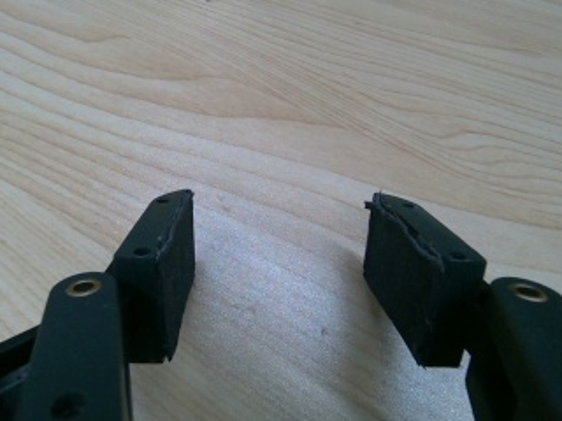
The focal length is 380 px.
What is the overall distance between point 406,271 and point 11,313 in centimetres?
9.9

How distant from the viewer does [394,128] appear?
0.479 ft

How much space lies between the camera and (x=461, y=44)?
0.181 m

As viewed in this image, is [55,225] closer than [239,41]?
Yes

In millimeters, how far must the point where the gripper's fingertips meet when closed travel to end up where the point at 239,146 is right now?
41

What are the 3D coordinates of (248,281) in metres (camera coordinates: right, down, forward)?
(-0.009, 0.020, 0.106)

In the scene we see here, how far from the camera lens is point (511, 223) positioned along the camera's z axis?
0.125 m

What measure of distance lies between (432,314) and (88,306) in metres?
0.061

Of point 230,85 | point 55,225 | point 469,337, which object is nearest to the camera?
point 469,337

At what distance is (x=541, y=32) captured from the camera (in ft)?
0.630

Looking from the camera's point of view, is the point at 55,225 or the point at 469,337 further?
the point at 55,225

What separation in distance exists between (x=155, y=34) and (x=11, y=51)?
6.3 cm

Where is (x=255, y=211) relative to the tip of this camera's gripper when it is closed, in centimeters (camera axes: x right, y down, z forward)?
(-0.8, -0.8, 0.7)

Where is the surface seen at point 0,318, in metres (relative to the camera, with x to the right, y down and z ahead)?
(-0.074, 0.028, 0.094)

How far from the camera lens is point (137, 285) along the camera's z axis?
0.218 feet

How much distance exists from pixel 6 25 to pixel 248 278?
0.171 metres

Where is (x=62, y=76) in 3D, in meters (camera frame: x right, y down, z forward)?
(-0.090, -0.056, 0.150)

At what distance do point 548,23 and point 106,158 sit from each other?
0.216 m

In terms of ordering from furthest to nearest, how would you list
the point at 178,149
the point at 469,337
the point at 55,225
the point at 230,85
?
1. the point at 230,85
2. the point at 178,149
3. the point at 55,225
4. the point at 469,337

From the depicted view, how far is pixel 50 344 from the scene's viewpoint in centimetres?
5.0

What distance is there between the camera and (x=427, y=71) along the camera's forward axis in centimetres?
16.8

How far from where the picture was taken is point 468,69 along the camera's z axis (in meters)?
0.171

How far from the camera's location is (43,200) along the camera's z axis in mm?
115

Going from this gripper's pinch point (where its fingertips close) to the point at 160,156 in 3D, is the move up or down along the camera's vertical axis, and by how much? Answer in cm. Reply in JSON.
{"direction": "up", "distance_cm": 2.7}

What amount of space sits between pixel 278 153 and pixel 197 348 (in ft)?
0.232

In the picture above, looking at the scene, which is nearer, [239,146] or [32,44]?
[239,146]

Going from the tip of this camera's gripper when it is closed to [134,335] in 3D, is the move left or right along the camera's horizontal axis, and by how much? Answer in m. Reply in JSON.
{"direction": "left", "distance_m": 0.027}
